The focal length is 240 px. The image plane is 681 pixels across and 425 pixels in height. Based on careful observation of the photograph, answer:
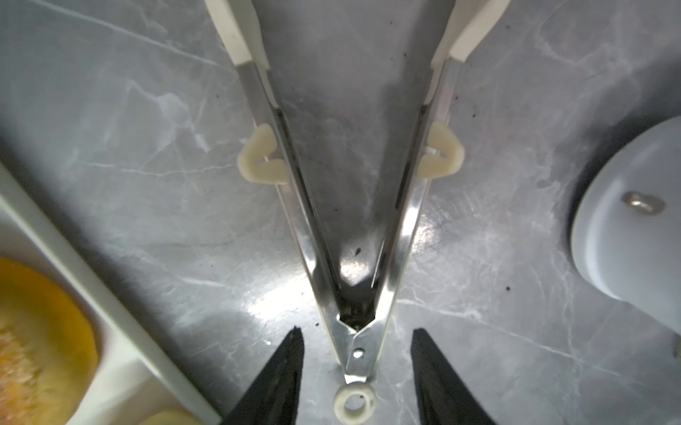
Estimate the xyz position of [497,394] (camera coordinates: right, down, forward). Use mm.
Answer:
(89, 112, 150)

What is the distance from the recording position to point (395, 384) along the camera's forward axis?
0.065m

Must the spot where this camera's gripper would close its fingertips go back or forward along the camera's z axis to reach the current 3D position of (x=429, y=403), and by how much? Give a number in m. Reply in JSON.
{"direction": "back", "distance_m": 0.025}

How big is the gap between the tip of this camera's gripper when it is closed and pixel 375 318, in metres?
0.018

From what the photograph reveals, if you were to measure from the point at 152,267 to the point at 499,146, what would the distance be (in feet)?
0.578

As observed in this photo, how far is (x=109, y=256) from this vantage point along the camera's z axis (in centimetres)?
11.5

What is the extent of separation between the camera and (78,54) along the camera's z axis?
3.71 inches

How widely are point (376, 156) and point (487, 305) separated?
0.327ft

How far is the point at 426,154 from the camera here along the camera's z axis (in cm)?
8.5

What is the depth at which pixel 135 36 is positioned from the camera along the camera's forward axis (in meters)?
0.094

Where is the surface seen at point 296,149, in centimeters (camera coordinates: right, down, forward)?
(-2.7, -2.3, 10.7)

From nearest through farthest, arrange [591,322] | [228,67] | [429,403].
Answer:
[429,403], [228,67], [591,322]

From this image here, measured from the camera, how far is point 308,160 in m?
0.108

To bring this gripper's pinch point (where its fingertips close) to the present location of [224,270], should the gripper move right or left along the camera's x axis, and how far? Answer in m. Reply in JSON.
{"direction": "left", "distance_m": 0.066}

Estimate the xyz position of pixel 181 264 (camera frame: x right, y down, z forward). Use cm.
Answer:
(-8.7, 2.7, 11.8)

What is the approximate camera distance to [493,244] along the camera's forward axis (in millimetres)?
123

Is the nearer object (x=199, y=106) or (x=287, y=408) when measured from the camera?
(x=287, y=408)

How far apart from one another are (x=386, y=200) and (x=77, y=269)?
0.142 metres

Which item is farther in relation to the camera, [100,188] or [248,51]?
[100,188]

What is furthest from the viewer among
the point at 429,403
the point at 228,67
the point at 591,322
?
the point at 591,322

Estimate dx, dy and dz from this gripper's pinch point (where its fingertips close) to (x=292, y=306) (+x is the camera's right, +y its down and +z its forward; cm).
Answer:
(-3.3, 0.0, 3.3)

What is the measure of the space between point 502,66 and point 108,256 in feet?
0.653

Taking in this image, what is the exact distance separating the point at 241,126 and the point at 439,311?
0.134 m

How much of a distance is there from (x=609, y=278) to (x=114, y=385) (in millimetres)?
257

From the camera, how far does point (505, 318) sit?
136mm

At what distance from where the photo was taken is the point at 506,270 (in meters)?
0.127

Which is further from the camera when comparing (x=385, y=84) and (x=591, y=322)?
(x=591, y=322)
